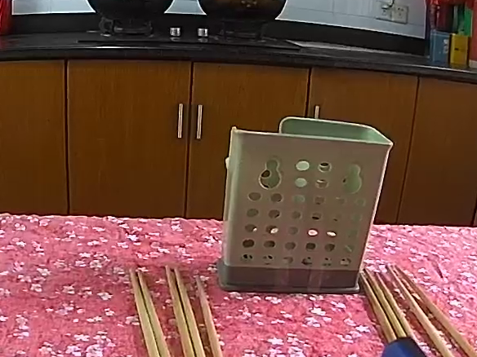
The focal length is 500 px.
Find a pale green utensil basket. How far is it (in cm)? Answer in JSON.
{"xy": [300, 184], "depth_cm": 39.4}
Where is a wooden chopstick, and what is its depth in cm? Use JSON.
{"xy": [210, 328], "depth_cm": 37.1}
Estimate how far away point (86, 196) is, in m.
1.58
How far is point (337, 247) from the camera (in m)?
0.42
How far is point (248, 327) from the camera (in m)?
0.38
